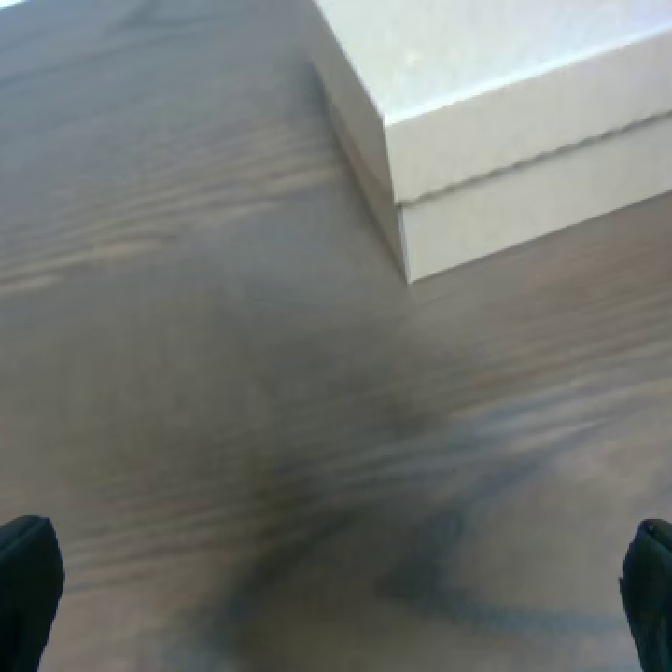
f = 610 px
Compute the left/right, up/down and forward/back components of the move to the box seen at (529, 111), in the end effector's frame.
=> Right by 7.4 cm; up by 4.8 cm; forward by 17.6 cm
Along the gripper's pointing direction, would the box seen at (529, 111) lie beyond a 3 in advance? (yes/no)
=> Yes
